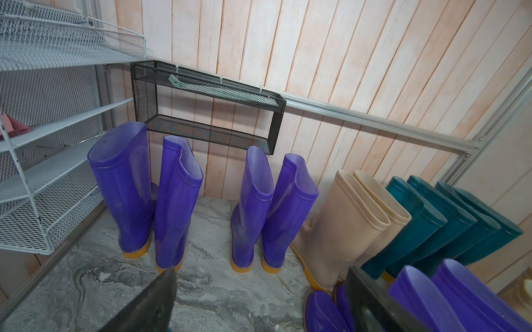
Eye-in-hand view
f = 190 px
Input: Does the end effector have to travel left to line up with the purple rain boot at (296, 192)? Answer in JSON.
Output: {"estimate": false}
Input: Tell me the distance from the viewpoint to the beige boot at (352, 220). I need it in metres. No need to be exact. Answer in JSON.
Output: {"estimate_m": 0.37}
Input: What forward distance along the approach axis separates the fingertips from the purple rain boot at (296, 192) in metres? No need to be exact. Answer in JSON.
Output: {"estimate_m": 0.23}
Input: Which way should the end effector shift to line up with the beige boot at (352, 220), left or right? Answer in JSON.
Output: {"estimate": "right"}
